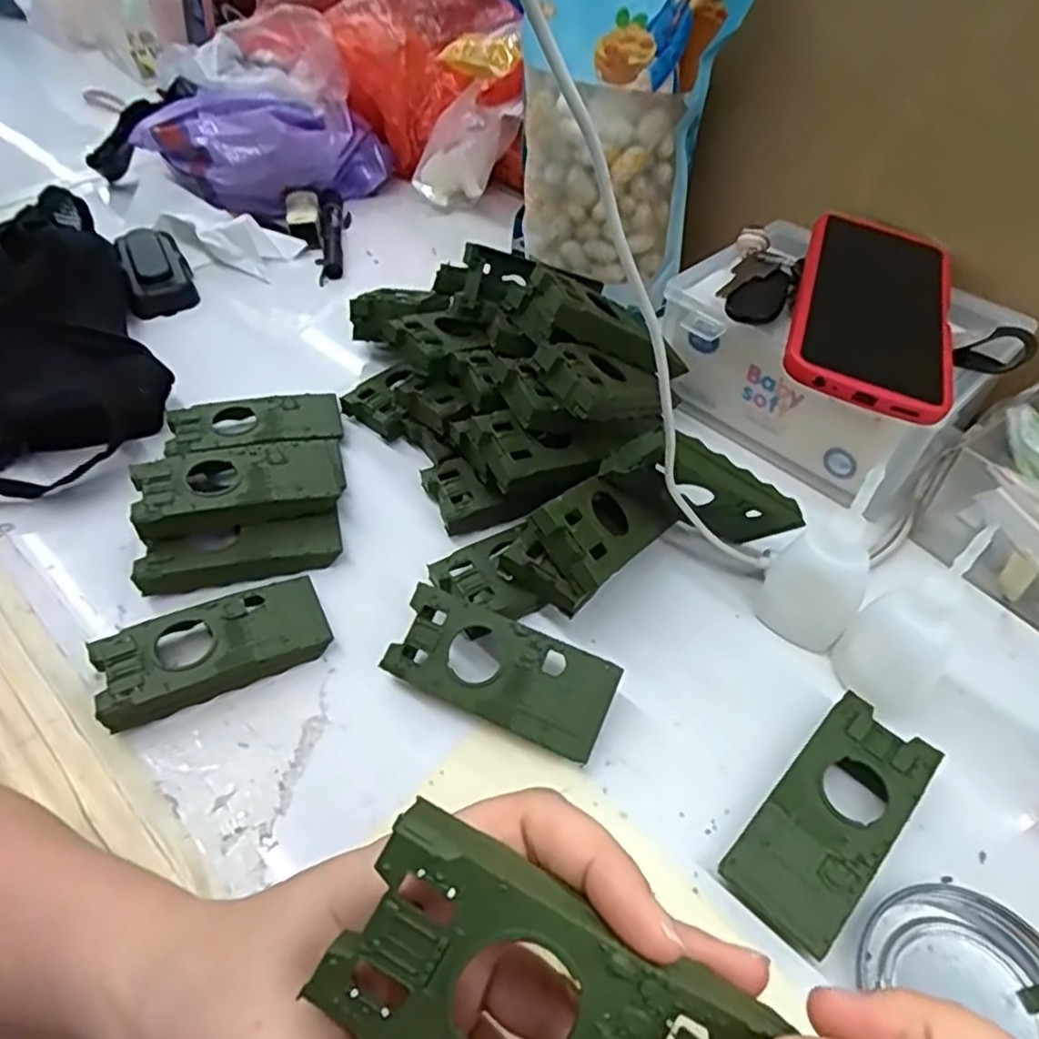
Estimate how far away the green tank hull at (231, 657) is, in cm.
34.6
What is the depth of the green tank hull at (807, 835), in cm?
29.7
